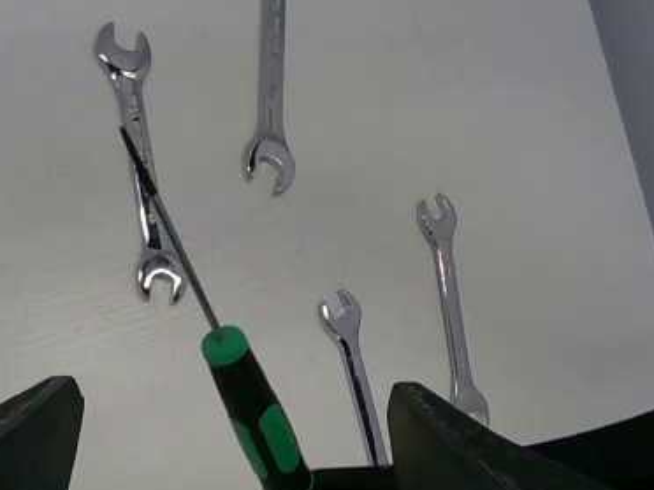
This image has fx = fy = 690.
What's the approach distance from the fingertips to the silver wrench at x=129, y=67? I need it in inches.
about 10.4in
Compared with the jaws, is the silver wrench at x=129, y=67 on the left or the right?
left
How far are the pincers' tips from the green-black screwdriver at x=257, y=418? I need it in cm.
about 0.7cm
